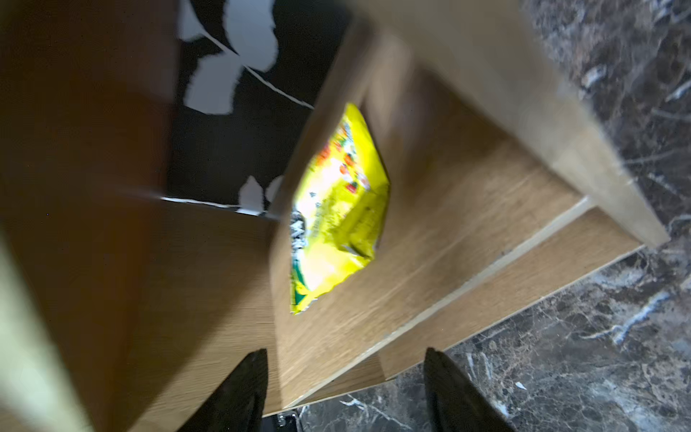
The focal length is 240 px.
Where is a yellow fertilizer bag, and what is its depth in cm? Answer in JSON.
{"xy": [342, 195], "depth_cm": 17.7}
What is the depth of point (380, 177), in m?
0.166
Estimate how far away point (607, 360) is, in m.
0.189
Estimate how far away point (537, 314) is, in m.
0.229
